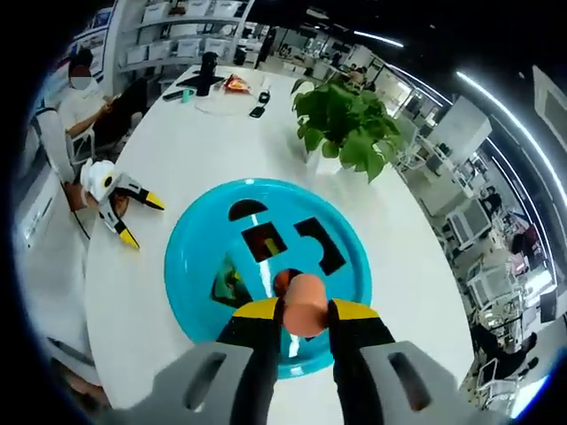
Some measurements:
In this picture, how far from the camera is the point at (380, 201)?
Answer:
64.9 cm
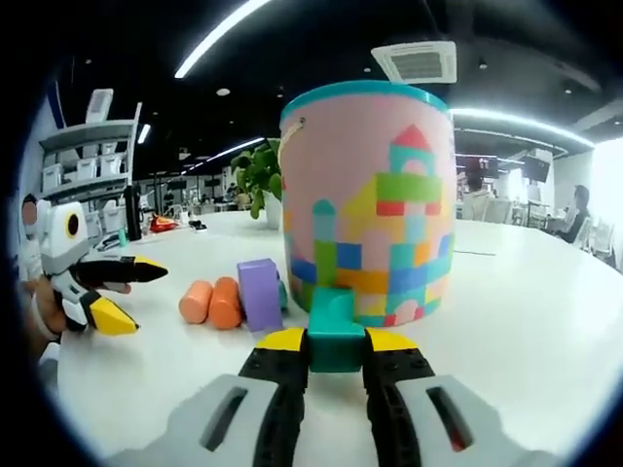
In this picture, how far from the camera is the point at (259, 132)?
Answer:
437.0 cm
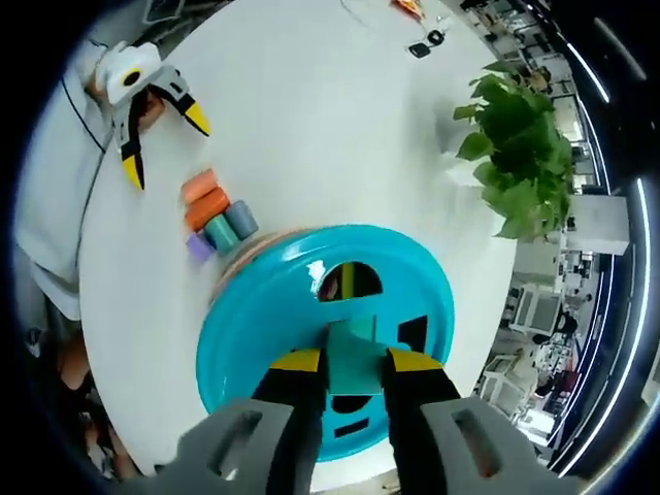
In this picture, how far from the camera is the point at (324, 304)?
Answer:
12.0 cm
